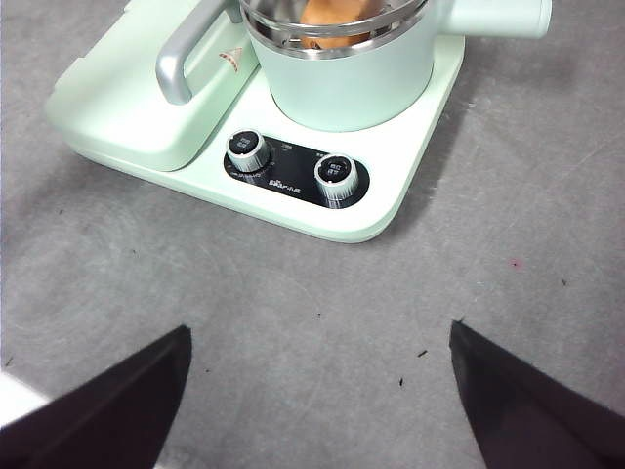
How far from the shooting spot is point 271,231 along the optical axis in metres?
0.413

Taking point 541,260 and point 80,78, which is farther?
point 80,78

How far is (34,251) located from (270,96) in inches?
11.37

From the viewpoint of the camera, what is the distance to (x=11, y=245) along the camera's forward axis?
1.515 feet

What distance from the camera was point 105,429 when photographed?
0.082 meters

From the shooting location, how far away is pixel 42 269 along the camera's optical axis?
17.33 inches

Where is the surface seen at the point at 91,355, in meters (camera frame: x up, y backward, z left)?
(-0.107, -0.386, 0.200)

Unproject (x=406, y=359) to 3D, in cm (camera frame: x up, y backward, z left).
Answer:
(-9.6, -33.7, -6.6)

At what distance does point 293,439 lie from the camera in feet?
1.063

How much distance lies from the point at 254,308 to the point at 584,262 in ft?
0.883

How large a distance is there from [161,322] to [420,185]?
0.264m

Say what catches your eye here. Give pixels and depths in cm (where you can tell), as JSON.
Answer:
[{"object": "potato", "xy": [332, 21]}, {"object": "steamer", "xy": [342, 82], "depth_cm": 33.4}]

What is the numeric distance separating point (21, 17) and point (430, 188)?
693 mm

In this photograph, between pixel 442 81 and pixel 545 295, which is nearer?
pixel 545 295

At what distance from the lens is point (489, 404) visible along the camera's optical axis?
0.099 meters

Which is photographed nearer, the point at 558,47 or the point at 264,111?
the point at 264,111

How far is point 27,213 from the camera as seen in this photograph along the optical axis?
0.480m

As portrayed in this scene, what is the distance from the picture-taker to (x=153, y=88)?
0.402m
